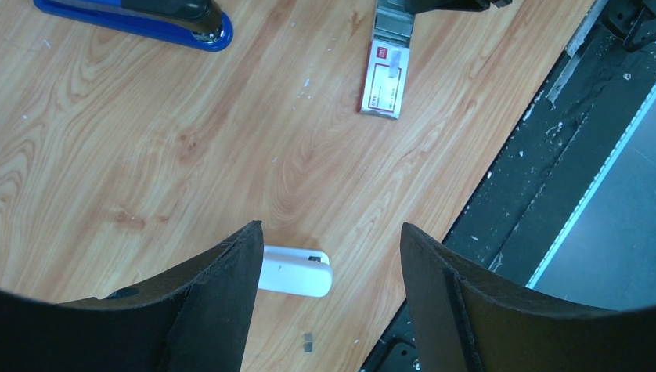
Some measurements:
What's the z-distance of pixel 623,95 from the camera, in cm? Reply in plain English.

Somewhere near 37.5 centimeters.

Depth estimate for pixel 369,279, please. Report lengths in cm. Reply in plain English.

Approximately 36.0 centimeters.

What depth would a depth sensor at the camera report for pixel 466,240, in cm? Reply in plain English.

Approximately 37.0 centimeters.

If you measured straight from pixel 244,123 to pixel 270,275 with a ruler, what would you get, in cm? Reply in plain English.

~14.2 centimeters

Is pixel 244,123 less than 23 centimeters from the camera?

no

